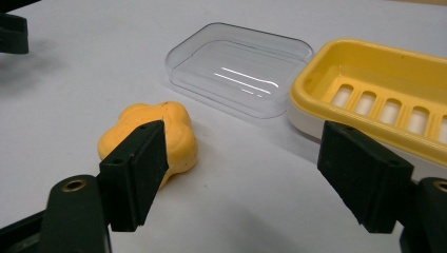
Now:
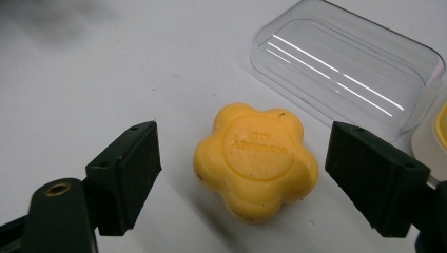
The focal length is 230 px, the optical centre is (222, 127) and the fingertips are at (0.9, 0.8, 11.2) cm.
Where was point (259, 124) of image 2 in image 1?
[146, 113]
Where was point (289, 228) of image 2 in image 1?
[185, 194]
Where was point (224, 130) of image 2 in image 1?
[119, 122]
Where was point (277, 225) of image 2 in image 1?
[174, 192]
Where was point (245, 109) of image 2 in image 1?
[138, 105]
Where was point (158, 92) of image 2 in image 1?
[92, 114]
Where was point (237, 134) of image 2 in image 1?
[128, 123]
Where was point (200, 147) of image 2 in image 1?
[101, 137]
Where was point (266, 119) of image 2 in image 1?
[152, 109]
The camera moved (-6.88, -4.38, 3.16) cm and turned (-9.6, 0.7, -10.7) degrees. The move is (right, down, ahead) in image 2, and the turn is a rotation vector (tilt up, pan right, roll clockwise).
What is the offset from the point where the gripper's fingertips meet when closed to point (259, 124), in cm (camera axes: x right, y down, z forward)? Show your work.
Match in image 1: (146, 113)
Lens distortion: small
Corrected for the turn = (146, 113) rotated by (9.6, -0.7, 10.7) degrees = (148, 59)
Disparity in x = 148 - 259 = -111 px
Pixels from centre = 148 - 222 = -74 px
Depth = (focal length × move right - pixels from centre × move ahead) / disparity = (230 × (-6.88) - (-74) × 3.16) / (-111) = (-1582.4 - (-233.84)) / (-111) = -1348.56 / (-111) = 12.1 cm
Right of the camera = (x - centre x) × depth / focal length = (259 - 222) × 12.1 / 230 = 1.9 cm
Down from the camera = (y - centre y) × depth / focal length = (124 - 127) × 12.1 / 230 = -0.2 cm
From the fingertips = (right, down, depth) - fingertips = (1.9, -0.2, 12.1) - (0.9, 0.8, 11.2) = (1.0, -1.0, 0.9) cm
Would closing now pinch that exact spot? maybe
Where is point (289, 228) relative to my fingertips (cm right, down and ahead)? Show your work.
Match in image 1: (185, 194)
Lens distortion: small
Corrected for the turn = (185, 194) rotated by (9.6, -0.7, 10.7) degrees = (175, 146)
Disparity in x = 175 - 289 = -114 px
Pixels from centre = 175 - 222 = -47 px
Depth = (focal length × move right - pixels from centre × move ahead) / disparity = (230 × (-6.88) - (-47) × 3.16) / (-114) = (-1582.4 - (-148.52)) / (-114) = -1433.88 / (-114) = 12.6 cm
Right of the camera = (x - centre x) × depth / focal length = (289 - 222) × 12.6 / 230 = 3.7 cm
Down from the camera = (y - centre y) × depth / focal length = (228 - 127) × 12.6 / 230 = 5.5 cm
From the fingertips = (right, down, depth) - fingertips = (3.7, 5.5, 12.6) - (0.9, 0.8, 11.2) = (2.8, 4.7, 1.4) cm
Would closing now pinch that exact spot? no
